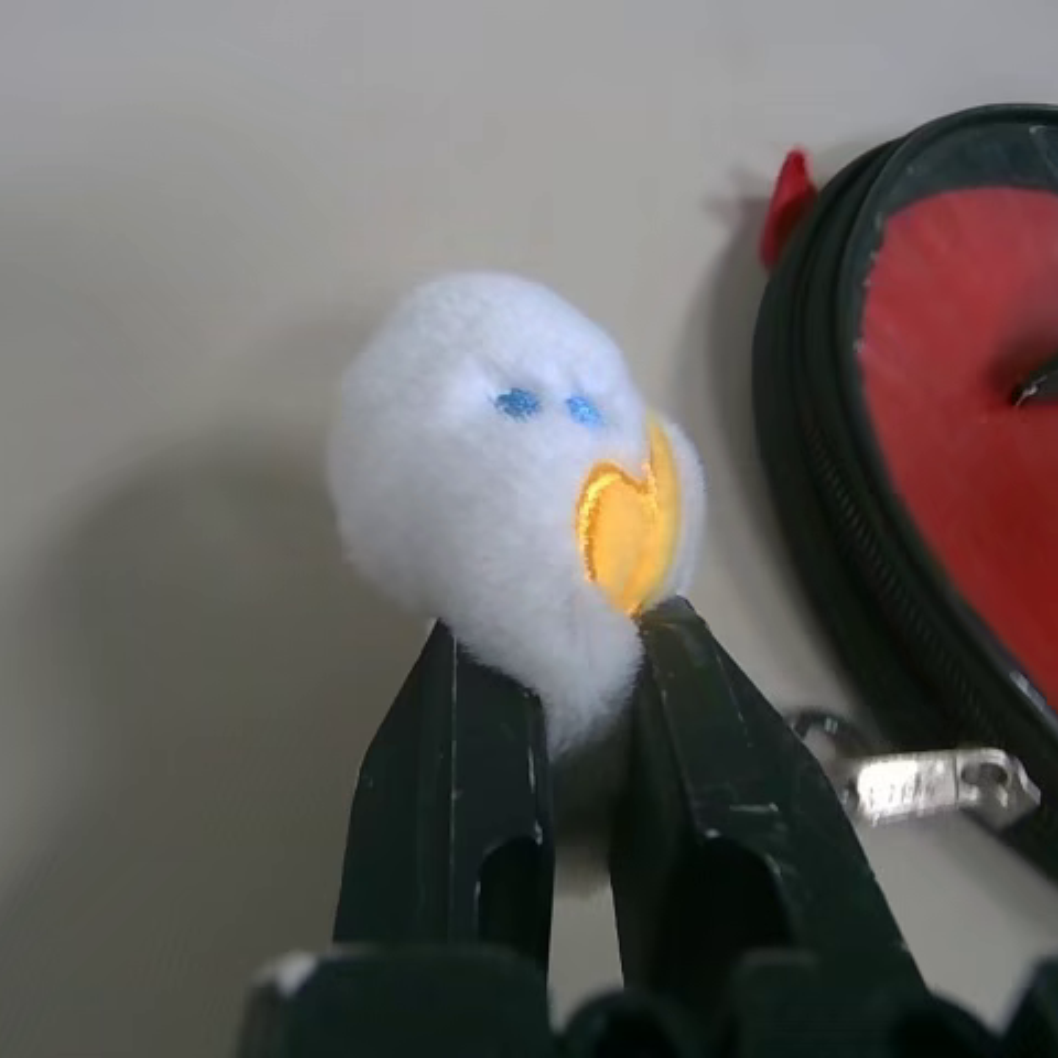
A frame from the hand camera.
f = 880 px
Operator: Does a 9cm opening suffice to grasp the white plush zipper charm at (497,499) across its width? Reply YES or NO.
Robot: YES
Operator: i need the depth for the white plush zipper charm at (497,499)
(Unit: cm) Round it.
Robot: around 7cm
